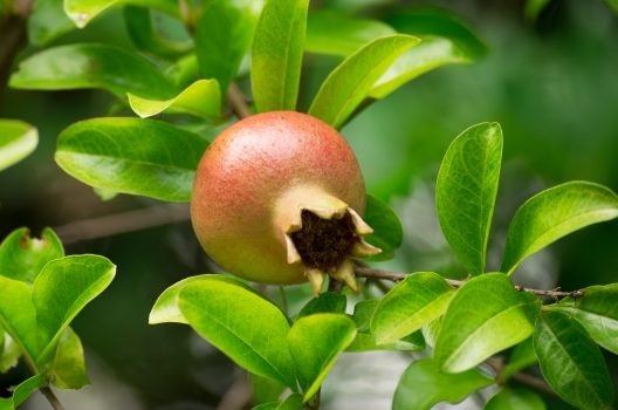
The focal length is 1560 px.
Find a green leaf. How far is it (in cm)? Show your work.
Pixel: (91, 72)
Opposite edges: (19, 66), (174, 88)
Size in pixels = sqrt((174 - 19)^2 + (88 - 66)^2) = 157 px
Physical size ≈ 5.9 cm
Depth = focal length * physical size / size in pixels = 1560 * 5.9 / 157 = 58.6 cm
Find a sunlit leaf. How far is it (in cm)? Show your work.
Pixel: (469, 192)
Opposite edges: (464, 266), (478, 124)
Size in pixels = sqrt((478 - 464)^2 + (266 - 124)^2) = 143 px
Physical size ≈ 4.5 cm
Depth = focal length * physical size / size in pixels = 1560 * 4.5 / 143 = 49.1 cm
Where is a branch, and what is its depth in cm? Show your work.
Pixel: (457, 282)
Opposite edges: (356, 271), (581, 294)
Size in pixels = sqrt((581 - 356)^2 + (294 - 271)^2) = 226 px
Physical size ≈ 7.1 cm
Depth = focal length * physical size / size in pixels = 1560 * 7.1 / 226 = 49.0 cm
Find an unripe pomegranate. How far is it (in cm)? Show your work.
Pixel: (282, 200)
Opposite edges: (214, 142), (355, 280)
Size in pixels = sqrt((355 - 214)^2 + (280 - 142)^2) = 197 px
Physical size ≈ 6.0 cm
Depth = focal length * physical size / size in pixels = 1560 * 6.0 / 197 = 47.5 cm
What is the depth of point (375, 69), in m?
0.520
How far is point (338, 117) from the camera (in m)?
0.532
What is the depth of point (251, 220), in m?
0.468
